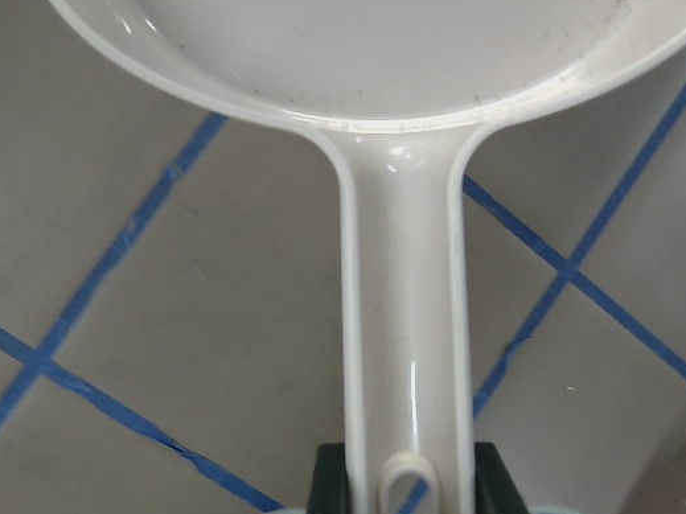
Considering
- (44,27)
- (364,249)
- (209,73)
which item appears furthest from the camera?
(44,27)

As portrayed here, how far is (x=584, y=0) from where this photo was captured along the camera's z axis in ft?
0.63

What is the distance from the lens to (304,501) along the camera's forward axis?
370 mm

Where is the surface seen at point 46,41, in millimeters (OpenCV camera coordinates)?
(-159, -115, 333)

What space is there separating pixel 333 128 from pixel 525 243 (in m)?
0.25

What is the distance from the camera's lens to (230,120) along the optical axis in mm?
351

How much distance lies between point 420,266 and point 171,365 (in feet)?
0.80

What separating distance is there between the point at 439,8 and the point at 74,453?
0.993 feet

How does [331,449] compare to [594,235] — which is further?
[594,235]

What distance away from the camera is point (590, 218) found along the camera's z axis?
0.39 meters

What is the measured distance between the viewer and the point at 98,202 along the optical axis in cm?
34.3

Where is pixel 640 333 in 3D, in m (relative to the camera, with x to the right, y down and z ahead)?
(0.197, 0.051, 0.401)

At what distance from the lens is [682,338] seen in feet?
1.33

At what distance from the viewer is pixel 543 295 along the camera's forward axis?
15.30 inches

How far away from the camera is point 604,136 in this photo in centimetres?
38.9

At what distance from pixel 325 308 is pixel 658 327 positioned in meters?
0.22

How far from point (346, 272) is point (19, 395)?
27.1 cm

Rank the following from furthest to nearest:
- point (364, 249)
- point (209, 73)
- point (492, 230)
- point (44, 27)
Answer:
point (492, 230)
point (44, 27)
point (209, 73)
point (364, 249)

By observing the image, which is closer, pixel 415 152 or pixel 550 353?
pixel 415 152

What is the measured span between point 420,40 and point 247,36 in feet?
0.18

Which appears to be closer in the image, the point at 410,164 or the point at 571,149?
the point at 410,164

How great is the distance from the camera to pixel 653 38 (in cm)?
16.6

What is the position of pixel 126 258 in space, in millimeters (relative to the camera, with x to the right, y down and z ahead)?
(-121, 1, 347)
